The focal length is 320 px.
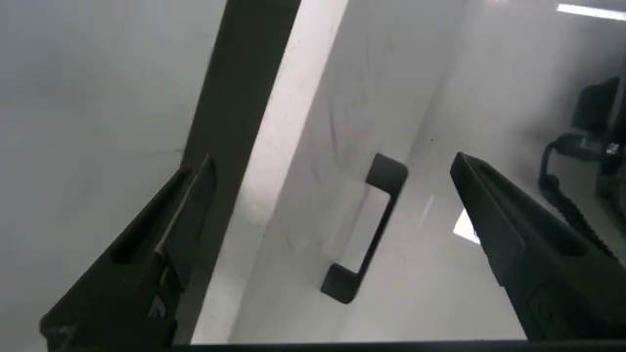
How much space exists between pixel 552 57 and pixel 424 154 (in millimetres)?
109

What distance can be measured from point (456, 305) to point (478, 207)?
0.565 feet

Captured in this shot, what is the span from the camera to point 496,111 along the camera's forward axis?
236 millimetres

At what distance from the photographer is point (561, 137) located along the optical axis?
0.727ft

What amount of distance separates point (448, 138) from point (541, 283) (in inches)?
7.24

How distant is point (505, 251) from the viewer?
9.6 cm

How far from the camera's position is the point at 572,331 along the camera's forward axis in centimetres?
7.2

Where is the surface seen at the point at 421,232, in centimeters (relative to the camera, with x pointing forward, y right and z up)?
(25.9, 9.0, -4.2)

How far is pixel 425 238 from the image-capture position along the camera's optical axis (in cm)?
25.8

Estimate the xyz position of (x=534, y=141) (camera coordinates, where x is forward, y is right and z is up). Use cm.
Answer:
(22.8, 16.1, 2.8)

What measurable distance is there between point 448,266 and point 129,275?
237 millimetres

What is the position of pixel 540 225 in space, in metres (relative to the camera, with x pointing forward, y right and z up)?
(0.090, 0.066, -0.013)

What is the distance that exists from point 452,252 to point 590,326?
0.19m

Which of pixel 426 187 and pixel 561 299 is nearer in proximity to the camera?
pixel 561 299

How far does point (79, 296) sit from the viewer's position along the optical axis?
7.1 centimetres

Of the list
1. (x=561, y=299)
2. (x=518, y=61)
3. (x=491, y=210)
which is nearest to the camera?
(x=561, y=299)

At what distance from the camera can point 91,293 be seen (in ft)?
0.23

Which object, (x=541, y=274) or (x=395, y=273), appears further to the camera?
(x=395, y=273)

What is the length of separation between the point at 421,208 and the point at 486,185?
155mm

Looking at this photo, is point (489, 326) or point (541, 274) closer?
point (541, 274)

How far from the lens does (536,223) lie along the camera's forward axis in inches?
3.60

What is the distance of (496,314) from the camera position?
0.23m

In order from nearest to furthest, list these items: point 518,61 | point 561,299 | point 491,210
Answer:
point 561,299
point 491,210
point 518,61
